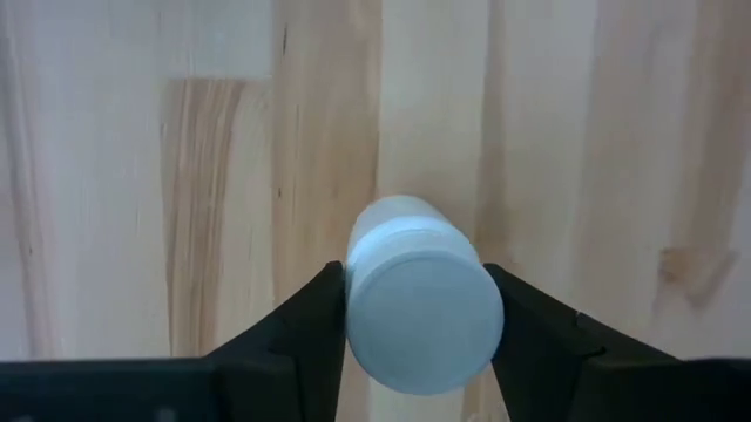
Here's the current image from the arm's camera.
1. How far apart are the fingertips and the smooth white cylindrical bottle, in centimetres? Answer in JSON.
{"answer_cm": 2.6}
